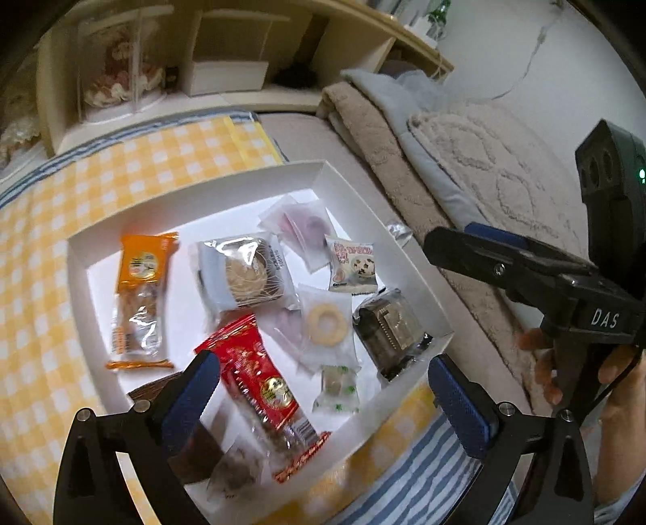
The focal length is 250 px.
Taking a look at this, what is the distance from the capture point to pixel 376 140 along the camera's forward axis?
0.385 metres

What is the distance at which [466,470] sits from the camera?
0.193m

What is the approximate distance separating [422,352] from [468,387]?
180 millimetres

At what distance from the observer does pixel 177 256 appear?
204 mm

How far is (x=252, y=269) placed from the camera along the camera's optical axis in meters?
0.199

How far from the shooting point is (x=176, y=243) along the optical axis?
0.682 feet

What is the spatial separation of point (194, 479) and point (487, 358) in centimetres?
40.7

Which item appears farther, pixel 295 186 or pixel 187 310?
pixel 295 186

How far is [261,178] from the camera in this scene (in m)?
0.239

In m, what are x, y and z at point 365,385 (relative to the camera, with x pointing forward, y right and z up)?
(0.219, 0.038, -0.097)

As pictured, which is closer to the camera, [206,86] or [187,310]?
[187,310]

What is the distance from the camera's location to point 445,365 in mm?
93

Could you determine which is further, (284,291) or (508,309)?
(508,309)

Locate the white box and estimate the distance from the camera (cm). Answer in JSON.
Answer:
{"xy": [420, 279], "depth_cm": 26.0}

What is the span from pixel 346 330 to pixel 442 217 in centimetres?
26.3

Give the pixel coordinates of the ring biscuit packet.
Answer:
(327, 325)

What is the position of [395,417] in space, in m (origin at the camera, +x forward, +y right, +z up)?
(0.213, 0.069, -0.132)

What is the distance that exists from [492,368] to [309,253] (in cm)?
33.0

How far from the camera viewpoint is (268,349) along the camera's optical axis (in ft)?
0.663
